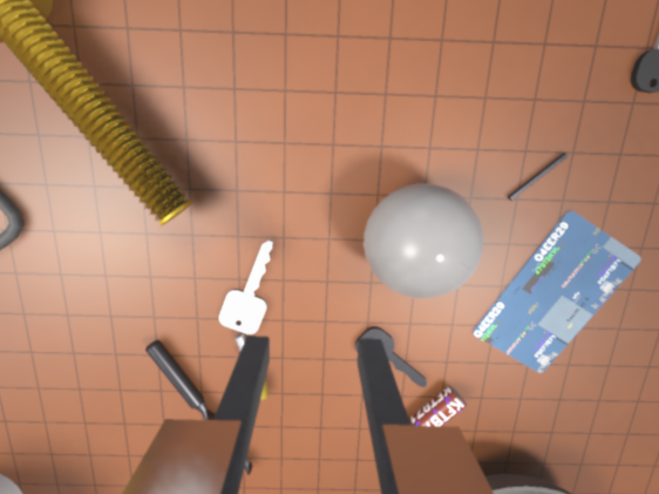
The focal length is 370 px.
Q: From where this photo was taken, how far away is the ball at (423,241)? Use a full sentence.
A: Seen from the camera, the ball at (423,241) lies at a depth of 15.3 centimetres.
Q: Estimate the camera's range to the key at (246,299). Use a full sentence.
A: From the lens, the key at (246,299) is about 20.8 centimetres away.
Q: How long would a straight line from the ball at (423,241) to the battery at (439,408) be? Use a full sentence.
A: From the ball at (423,241) to the battery at (439,408) it is 12.3 centimetres.
